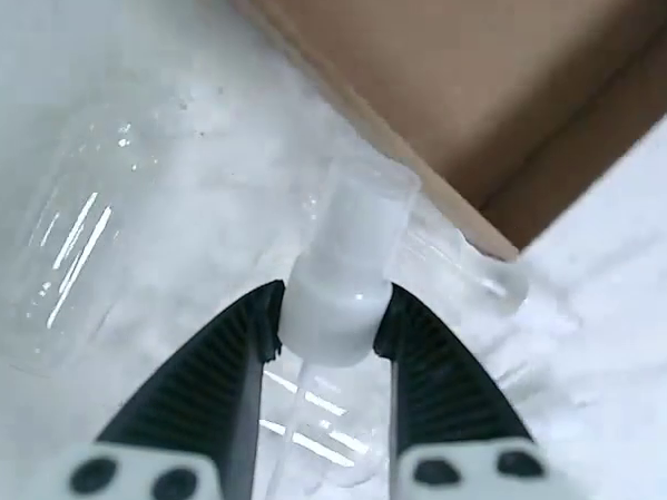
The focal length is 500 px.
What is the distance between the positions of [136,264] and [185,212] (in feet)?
0.110

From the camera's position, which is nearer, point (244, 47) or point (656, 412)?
point (244, 47)

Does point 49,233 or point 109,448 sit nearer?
point 109,448

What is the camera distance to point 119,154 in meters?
0.217

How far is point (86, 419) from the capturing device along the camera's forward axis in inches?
9.82

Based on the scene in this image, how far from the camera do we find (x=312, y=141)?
22.6cm

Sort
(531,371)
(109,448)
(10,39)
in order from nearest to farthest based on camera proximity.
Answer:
(109,448)
(10,39)
(531,371)

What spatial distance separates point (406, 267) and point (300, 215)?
5.9cm

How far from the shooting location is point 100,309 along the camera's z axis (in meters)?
0.237

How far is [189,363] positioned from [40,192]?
0.508ft

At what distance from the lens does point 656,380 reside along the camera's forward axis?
278 millimetres

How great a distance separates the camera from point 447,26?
0.232 meters

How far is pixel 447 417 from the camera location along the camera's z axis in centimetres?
9.2

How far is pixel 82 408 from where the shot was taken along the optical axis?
0.248m

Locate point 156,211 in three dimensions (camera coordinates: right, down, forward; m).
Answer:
(-0.079, -0.017, 0.226)

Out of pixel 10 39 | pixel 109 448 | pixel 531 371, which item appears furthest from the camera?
pixel 531 371

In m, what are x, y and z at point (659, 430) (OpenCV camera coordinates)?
(0.187, 0.104, 0.285)

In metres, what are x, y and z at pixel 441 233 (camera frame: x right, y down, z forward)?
(0.053, -0.008, 0.243)

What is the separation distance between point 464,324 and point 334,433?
3.51 inches

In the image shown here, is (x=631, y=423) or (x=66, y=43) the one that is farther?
(x=631, y=423)

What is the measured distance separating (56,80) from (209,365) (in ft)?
0.525

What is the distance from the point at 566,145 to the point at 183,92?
0.578 feet

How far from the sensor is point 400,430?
0.090 m
